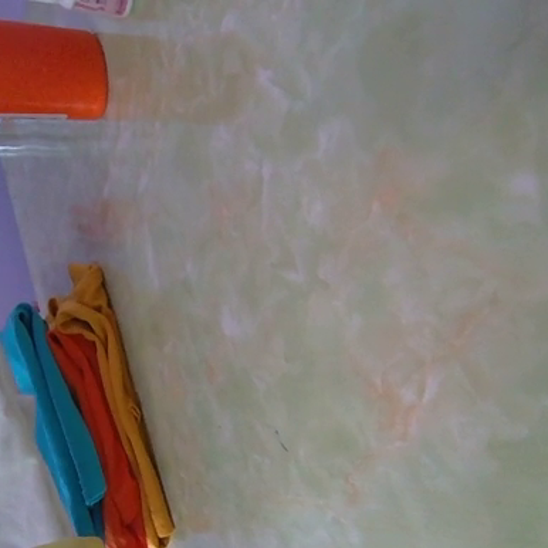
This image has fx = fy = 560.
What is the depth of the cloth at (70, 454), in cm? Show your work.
True size ≈ 17.8 cm
Endpoints: (12, 312), (103, 535)
Size in pixels = sqrt((103 - 12)^2 + (535 - 312)^2) = 241 px
Depth = focal length * true size / size in pixels = 560 * 17.8 / 241 = 41.4 cm
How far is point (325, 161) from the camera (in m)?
0.198
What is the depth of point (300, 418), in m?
0.247
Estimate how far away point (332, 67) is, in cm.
18.5
